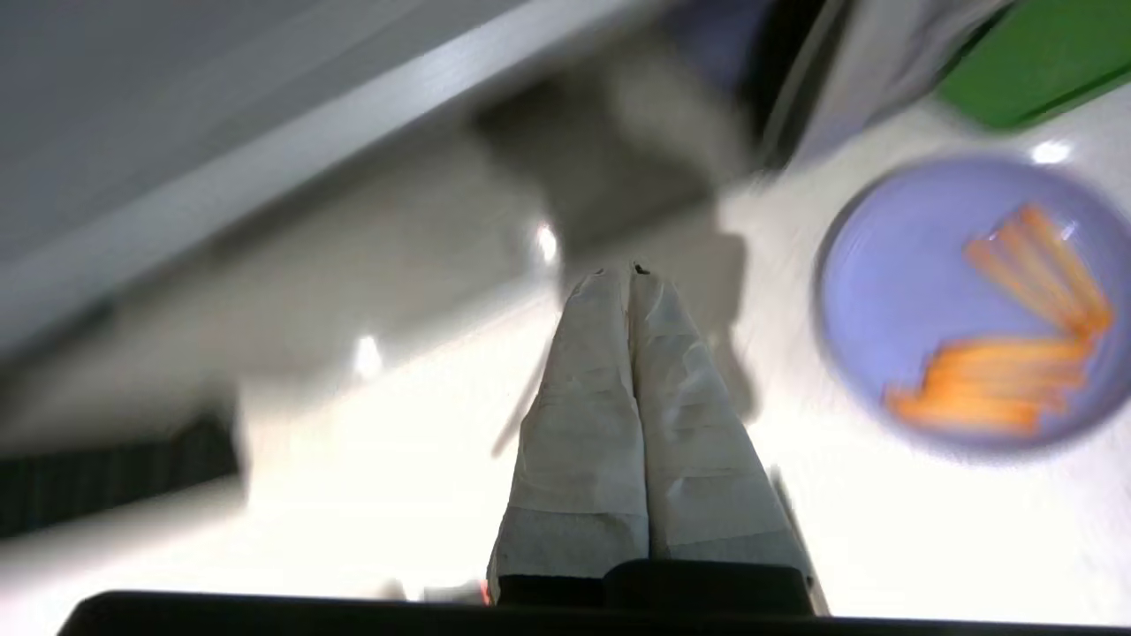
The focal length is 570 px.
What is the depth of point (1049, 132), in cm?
39.2
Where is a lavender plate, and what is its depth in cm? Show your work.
Position in the image: (905, 299)
Edge pixels: (972, 157), (972, 446)
Size in the image = 446 - 157 = 289 px
Actual size ≈ 19.6 cm
Depth = focal length × actual size / size in the image = 570 × 19.6 / 289 = 38.7 cm
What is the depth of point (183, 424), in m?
0.463
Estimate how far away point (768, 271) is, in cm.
41.0
